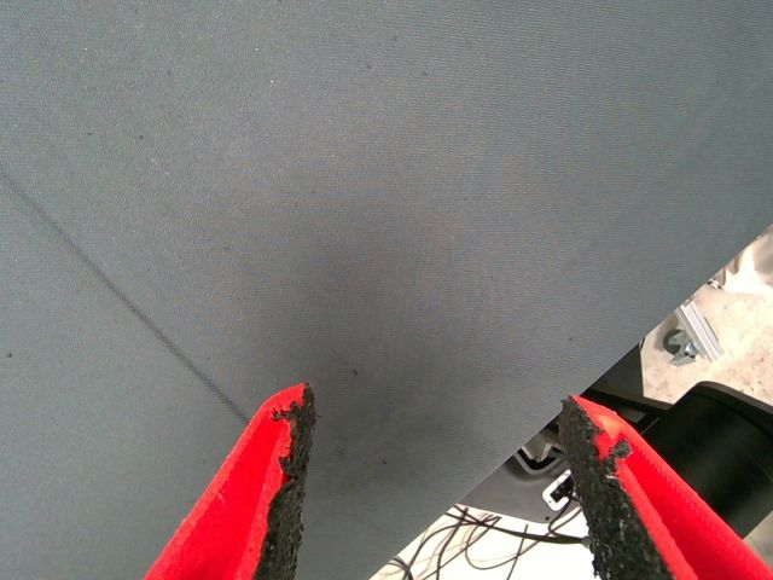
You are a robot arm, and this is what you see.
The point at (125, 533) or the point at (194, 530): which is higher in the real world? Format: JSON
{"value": "point at (194, 530)"}
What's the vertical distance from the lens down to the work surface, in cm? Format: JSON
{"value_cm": 19.7}
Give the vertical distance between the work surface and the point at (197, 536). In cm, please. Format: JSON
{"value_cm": 13.6}
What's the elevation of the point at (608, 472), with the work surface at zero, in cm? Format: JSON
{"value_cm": 13.6}
